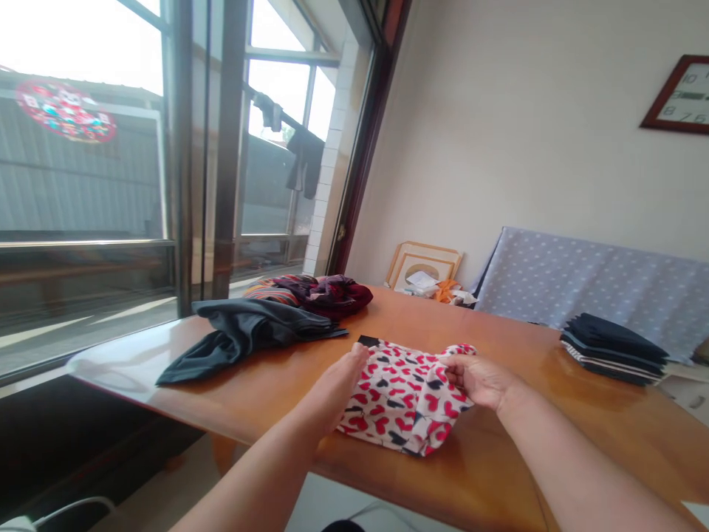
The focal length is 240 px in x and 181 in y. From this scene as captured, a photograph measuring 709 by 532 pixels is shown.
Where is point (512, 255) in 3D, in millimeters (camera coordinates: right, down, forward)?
(953, -89, 1273)

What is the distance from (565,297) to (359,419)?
1.586 metres

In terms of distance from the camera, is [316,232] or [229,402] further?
[316,232]

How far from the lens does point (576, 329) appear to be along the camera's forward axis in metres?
0.593

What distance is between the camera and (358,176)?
1.481m

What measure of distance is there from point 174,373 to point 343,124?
1.593 m

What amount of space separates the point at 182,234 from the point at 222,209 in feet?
0.587

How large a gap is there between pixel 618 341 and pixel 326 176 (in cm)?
169.6

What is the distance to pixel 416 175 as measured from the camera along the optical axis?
153.0 centimetres

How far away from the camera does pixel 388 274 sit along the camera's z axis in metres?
1.827

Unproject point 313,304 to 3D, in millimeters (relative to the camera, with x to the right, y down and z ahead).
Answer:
(-107, 140, 675)

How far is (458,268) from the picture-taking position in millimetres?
1603

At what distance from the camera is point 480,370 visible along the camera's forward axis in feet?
0.987

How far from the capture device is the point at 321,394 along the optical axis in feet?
0.954

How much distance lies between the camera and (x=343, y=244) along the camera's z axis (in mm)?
1667

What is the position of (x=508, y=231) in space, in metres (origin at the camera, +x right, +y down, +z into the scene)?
(0.893, -0.271, 1.237)

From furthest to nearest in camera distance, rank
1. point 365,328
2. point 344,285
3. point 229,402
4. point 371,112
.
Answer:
point 371,112
point 344,285
point 365,328
point 229,402

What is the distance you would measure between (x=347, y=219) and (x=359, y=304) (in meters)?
0.994

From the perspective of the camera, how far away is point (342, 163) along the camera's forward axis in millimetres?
1457

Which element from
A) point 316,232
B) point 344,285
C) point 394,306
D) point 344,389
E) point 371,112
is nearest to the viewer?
point 344,389

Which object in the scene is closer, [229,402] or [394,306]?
[229,402]

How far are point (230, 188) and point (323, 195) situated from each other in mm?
886

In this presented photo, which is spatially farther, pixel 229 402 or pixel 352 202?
pixel 352 202
